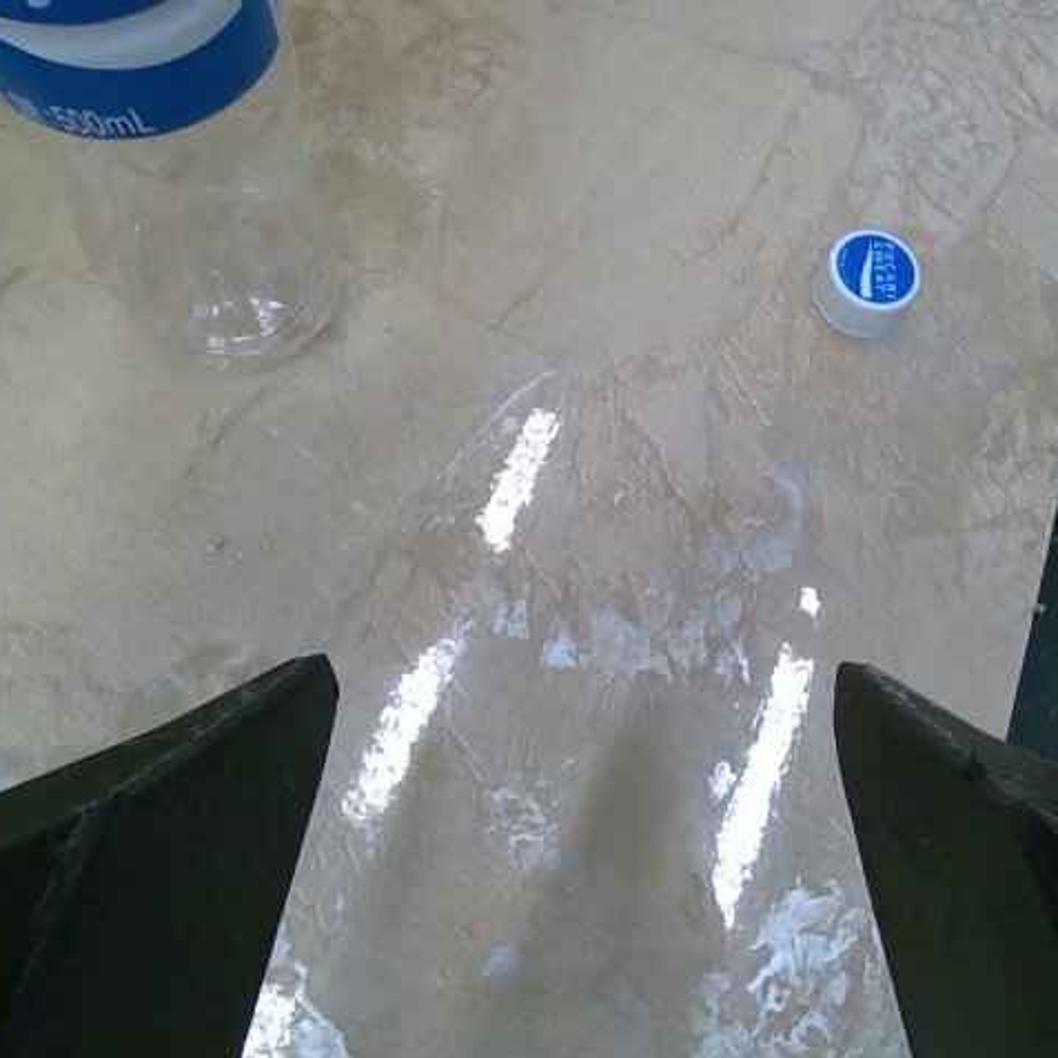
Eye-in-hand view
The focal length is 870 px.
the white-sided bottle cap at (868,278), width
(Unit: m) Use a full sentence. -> To fit around the white-sided bottle cap at (868,278), the fingers should spread 0.028 metres.
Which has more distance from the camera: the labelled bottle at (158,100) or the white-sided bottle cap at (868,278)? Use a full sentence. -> Of the white-sided bottle cap at (868,278) and the labelled bottle at (158,100), the camera is farther from the white-sided bottle cap.
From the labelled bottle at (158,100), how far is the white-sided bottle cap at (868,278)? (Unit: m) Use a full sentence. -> The vector from the labelled bottle at (158,100) to the white-sided bottle cap at (868,278) has a length of 0.190 metres.
